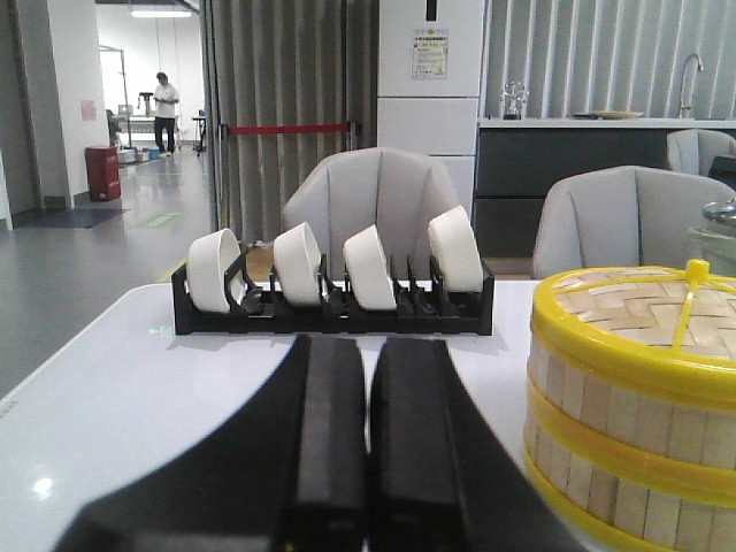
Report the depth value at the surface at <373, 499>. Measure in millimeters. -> Close to 77 millimeters.
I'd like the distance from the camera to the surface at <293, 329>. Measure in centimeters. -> Close to 72.1 centimeters.
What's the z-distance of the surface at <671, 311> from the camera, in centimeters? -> Maybe 38.0 centimeters.
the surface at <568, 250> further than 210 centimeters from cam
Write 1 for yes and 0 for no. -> 0
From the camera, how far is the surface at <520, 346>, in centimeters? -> 69.0 centimeters or so.
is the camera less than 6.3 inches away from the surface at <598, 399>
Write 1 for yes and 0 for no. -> 0
